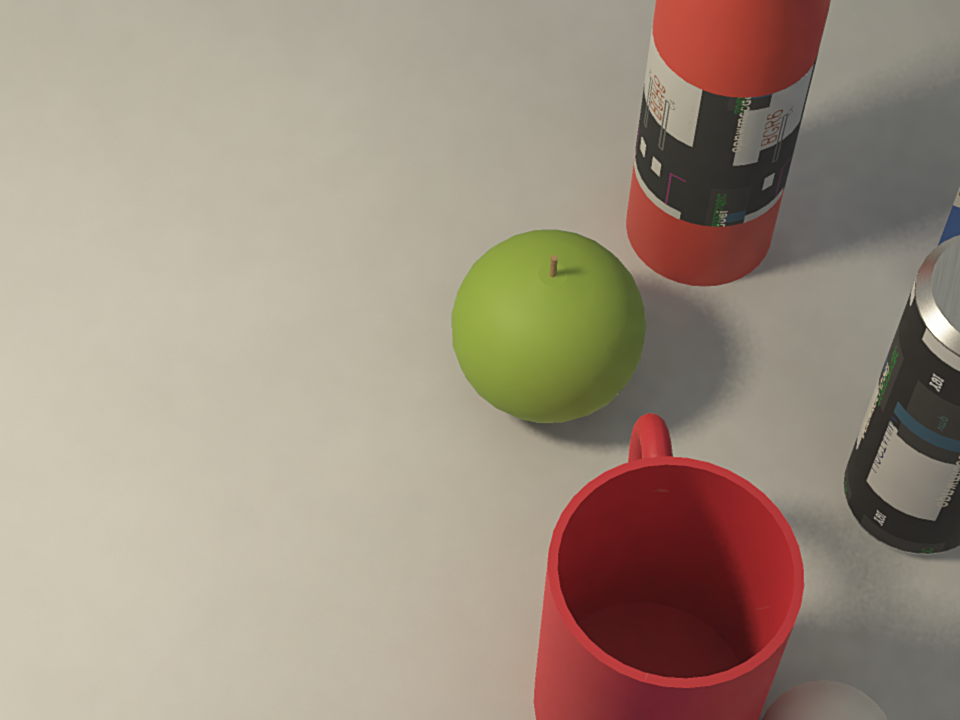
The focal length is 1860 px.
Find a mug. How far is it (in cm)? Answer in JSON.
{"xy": [665, 592], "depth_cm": 65.8}
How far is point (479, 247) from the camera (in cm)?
75.6
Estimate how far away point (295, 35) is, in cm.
81.7
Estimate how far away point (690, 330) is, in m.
0.736
